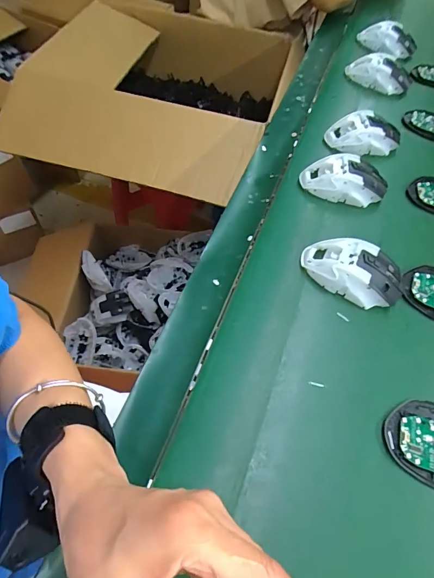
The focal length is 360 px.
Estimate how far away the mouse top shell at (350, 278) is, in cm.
42.2
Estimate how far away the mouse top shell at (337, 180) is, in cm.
50.7
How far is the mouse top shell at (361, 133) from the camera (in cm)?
56.3
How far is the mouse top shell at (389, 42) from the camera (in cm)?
75.2
